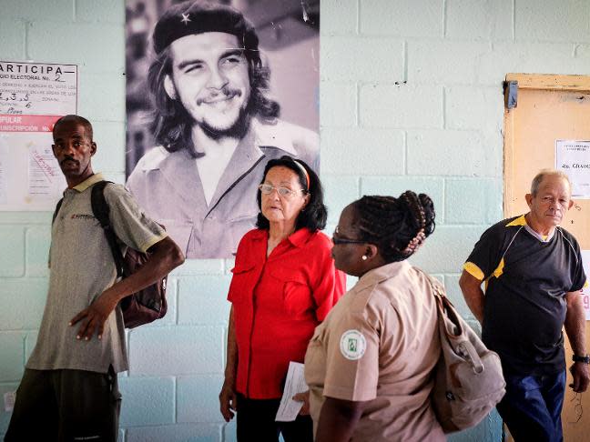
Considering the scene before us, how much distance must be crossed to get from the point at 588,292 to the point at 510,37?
1.32 meters

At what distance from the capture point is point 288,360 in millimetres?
1849

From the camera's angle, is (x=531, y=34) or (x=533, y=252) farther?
(x=531, y=34)

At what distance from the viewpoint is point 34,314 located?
254 centimetres

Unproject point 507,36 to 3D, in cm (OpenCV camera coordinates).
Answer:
(103, -89, 282)

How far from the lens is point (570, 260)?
240cm

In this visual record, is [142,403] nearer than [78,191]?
No

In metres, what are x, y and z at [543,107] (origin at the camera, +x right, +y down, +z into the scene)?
(1.23, -0.56, 2.89)

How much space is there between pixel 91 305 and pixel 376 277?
1004 millimetres

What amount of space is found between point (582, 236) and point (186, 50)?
2.11 meters

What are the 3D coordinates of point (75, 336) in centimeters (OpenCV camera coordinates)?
(-70, 37, 187)

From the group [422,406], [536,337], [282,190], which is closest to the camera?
[422,406]

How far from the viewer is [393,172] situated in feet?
9.01

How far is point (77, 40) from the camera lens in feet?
8.38

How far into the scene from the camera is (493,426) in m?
2.81

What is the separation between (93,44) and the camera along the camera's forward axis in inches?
101

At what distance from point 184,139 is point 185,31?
48 centimetres

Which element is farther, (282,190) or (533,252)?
(533,252)

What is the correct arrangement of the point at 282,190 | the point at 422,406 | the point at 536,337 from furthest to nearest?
the point at 536,337, the point at 282,190, the point at 422,406

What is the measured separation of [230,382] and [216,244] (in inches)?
29.8

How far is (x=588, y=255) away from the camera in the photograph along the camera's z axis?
115 inches

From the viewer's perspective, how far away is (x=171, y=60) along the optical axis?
8.52ft

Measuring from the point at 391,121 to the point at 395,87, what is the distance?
159 mm
